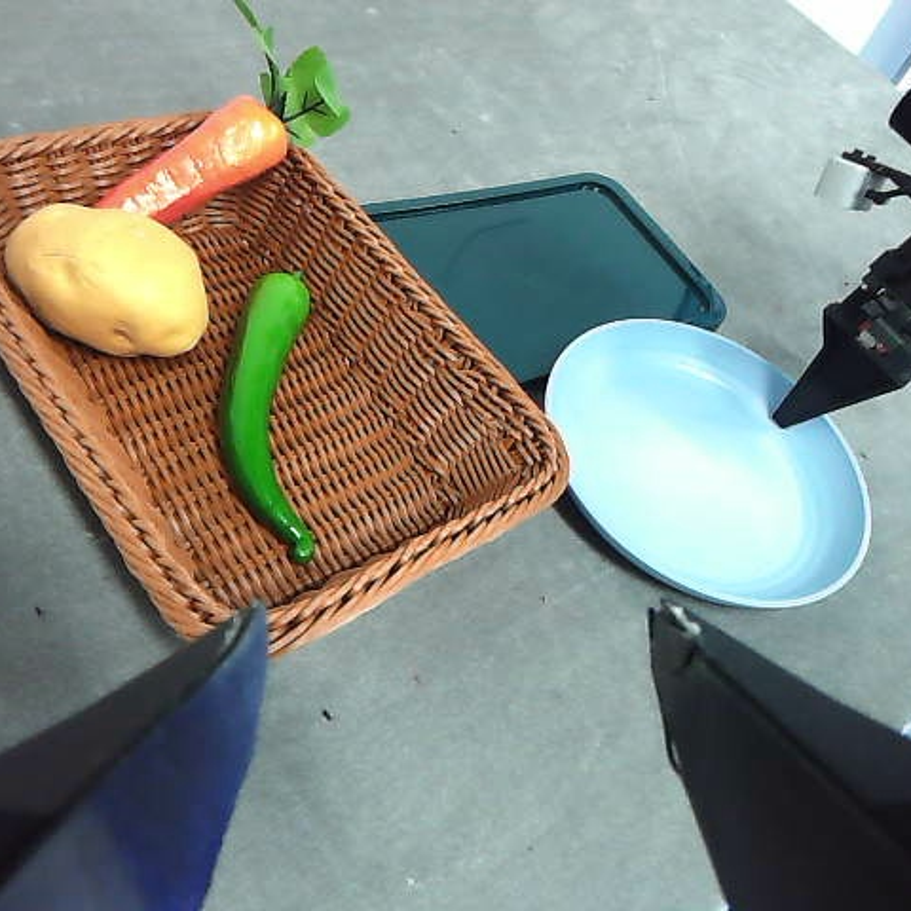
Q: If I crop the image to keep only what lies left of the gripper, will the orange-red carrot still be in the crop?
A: Yes
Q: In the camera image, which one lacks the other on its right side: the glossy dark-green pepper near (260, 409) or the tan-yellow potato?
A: The glossy dark-green pepper
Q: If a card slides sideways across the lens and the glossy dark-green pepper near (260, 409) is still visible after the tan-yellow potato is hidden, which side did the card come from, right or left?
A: Left
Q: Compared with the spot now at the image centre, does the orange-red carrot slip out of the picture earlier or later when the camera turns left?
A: Later
